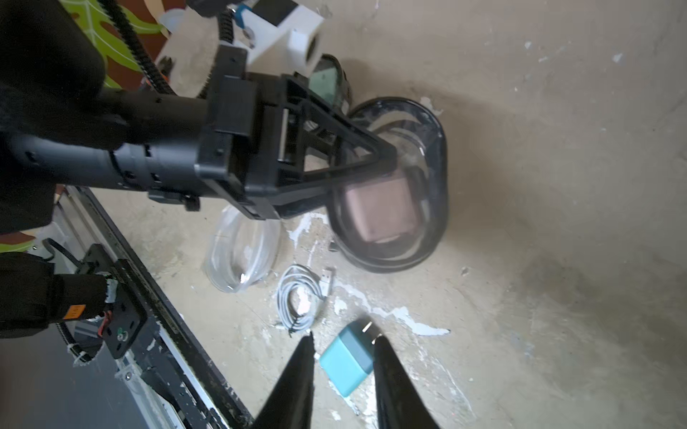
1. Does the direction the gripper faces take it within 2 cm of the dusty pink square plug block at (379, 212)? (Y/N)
N
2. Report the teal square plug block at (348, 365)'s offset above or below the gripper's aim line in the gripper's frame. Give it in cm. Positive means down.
12.4
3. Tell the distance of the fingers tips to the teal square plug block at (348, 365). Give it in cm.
14.5
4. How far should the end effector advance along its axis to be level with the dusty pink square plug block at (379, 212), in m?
0.074
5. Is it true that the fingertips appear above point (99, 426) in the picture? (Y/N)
Y
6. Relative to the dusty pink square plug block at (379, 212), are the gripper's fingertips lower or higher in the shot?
lower
